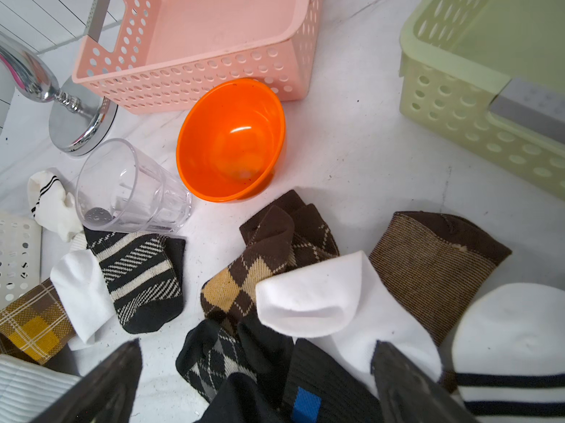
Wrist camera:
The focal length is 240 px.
How far is it from the fingertips to the plain white sock at pixel (329, 300) (inches)? Answer in JSON.
Answer: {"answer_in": 3.4}
